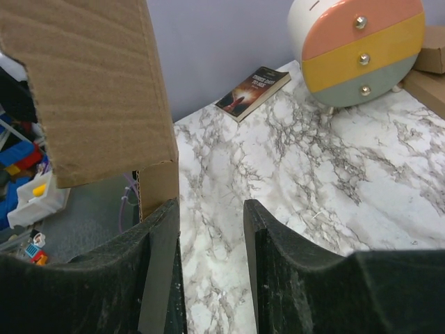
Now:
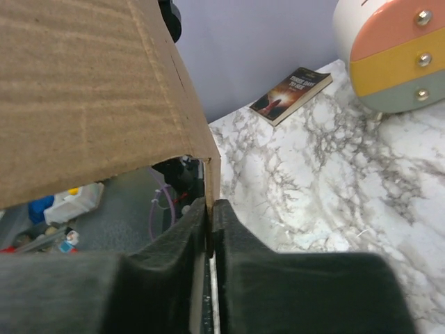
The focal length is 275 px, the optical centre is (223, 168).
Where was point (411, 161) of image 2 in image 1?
[358, 149]
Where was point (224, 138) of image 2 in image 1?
[191, 135]
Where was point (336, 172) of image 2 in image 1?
[295, 162]
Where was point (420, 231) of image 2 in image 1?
[364, 209]
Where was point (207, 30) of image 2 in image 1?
[171, 30]
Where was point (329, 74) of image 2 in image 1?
[288, 73]
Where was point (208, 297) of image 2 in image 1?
[179, 284]
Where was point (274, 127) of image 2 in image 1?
[239, 123]
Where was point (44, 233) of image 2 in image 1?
[7, 240]
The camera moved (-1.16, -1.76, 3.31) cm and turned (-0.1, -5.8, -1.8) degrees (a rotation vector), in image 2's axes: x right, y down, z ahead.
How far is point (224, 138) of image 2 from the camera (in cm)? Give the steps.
In image 1: (191, 135)
Lens distortion: small
With the camera's turn undone = (191, 135) rotated by (0.1, 5.8, 1.8) degrees = (220, 134)
Disparity in x = 220 - 224 = -4 px, too small to triangulate
Depth ≈ 83.4 cm
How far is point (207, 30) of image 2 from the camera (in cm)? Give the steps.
In image 1: (171, 30)
Lens distortion: small
With the camera's turn undone = (171, 30) rotated by (0.1, 5.8, 1.8) degrees = (204, 30)
Disparity in x = 204 - 207 = -3 px, too small to triangulate
Depth ≈ 76.5 cm
